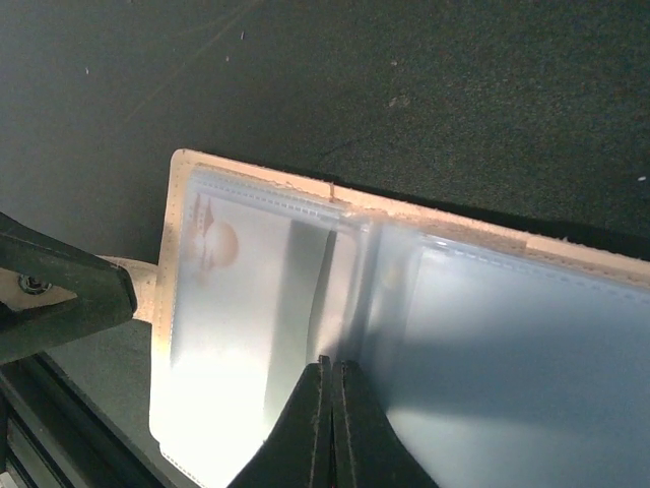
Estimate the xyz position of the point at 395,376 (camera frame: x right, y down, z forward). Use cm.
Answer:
(1.6, 2.8, 8.4)

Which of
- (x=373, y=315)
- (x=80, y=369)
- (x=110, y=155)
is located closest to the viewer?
(x=373, y=315)

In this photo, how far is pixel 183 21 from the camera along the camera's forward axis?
0.394ft

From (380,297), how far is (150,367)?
4.13 inches

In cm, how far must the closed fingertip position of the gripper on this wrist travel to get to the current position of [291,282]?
2.6

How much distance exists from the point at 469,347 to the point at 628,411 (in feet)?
0.084

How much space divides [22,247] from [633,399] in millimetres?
137

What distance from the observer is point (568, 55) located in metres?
0.068

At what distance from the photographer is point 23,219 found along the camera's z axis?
198mm

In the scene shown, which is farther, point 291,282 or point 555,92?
point 291,282

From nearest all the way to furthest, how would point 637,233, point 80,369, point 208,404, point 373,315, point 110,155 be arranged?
1. point 637,233
2. point 373,315
3. point 208,404
4. point 110,155
5. point 80,369

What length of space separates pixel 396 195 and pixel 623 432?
0.058 m

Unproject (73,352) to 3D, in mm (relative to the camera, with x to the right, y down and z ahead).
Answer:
(-114, 49, 182)

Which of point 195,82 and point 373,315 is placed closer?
point 373,315

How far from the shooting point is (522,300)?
0.070 metres

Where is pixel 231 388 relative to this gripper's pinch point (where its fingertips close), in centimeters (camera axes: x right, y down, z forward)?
(-2.8, 0.7, 1.6)

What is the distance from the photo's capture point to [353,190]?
0.301ft

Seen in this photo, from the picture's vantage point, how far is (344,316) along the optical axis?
8.8 centimetres

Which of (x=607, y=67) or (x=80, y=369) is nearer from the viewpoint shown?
(x=607, y=67)

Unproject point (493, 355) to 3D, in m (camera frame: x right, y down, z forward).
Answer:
(0.032, 0.020, 0.074)

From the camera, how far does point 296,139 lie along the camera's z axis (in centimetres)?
10.1

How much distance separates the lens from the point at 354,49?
0.090m

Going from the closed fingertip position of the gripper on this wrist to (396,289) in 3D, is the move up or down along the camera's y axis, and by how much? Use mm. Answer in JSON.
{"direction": "up", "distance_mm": 24}

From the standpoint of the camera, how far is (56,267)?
10.7 cm

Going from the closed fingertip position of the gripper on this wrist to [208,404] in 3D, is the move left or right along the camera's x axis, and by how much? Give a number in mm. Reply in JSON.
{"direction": "left", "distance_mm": 36}

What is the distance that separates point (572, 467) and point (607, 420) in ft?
0.036
